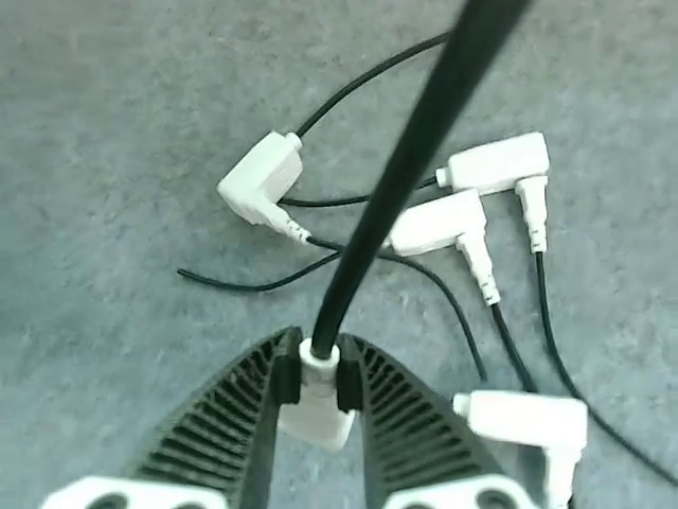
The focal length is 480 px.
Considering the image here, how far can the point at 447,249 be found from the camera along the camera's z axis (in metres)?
0.263

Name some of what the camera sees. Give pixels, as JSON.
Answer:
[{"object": "smooth white plug", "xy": [319, 411]}]

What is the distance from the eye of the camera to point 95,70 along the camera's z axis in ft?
1.168

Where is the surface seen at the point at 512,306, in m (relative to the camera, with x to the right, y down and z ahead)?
(0.084, 0.027, 0.248)

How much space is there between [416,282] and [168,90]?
0.222 m

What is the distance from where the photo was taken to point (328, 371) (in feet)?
0.394

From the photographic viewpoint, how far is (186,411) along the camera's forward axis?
0.093 meters

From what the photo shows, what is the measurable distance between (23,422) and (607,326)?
33.2 centimetres

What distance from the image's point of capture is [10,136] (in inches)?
13.96

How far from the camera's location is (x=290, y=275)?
278mm

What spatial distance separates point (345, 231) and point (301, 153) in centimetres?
6.1

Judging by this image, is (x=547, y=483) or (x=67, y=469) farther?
(x=67, y=469)

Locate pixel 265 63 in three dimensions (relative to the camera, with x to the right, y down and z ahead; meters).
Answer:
(-0.058, -0.131, 0.327)

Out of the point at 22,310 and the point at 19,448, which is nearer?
the point at 19,448

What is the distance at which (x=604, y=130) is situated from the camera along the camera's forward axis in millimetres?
266

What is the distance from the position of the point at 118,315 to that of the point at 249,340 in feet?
0.289

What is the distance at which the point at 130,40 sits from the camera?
1.174ft

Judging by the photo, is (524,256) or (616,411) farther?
(524,256)
